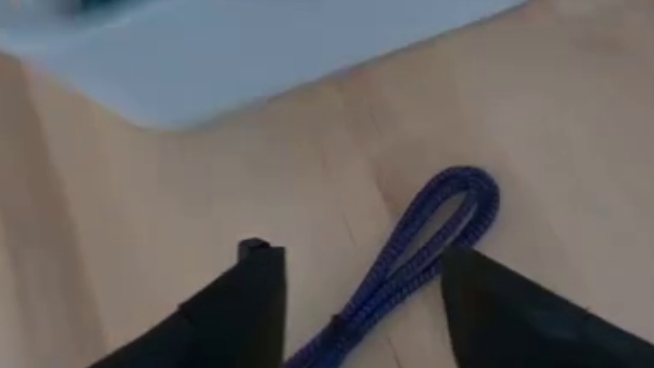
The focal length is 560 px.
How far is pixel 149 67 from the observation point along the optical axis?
0.162m

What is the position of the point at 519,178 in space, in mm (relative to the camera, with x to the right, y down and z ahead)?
(65, -2, 186)

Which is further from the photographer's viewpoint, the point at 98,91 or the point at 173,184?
the point at 173,184

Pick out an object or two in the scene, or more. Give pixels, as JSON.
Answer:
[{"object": "cable", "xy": [362, 312]}]

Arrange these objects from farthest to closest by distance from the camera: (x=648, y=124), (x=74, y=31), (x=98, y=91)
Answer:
(x=648, y=124), (x=98, y=91), (x=74, y=31)

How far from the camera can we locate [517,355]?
7.7cm

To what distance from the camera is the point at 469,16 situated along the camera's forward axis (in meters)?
0.197

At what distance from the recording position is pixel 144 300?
185 mm

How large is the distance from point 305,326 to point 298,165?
5.5 centimetres

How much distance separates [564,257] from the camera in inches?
6.98

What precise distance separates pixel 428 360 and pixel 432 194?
0.173 feet

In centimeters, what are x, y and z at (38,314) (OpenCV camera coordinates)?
(-9.8, 4.4, 18.8)

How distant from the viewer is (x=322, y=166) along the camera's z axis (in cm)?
19.4

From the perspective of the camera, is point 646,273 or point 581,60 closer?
point 646,273

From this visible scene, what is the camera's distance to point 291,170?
19.5 centimetres

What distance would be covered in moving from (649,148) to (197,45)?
0.150m

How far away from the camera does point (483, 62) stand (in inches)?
7.89

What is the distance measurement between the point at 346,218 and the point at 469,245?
0.135ft
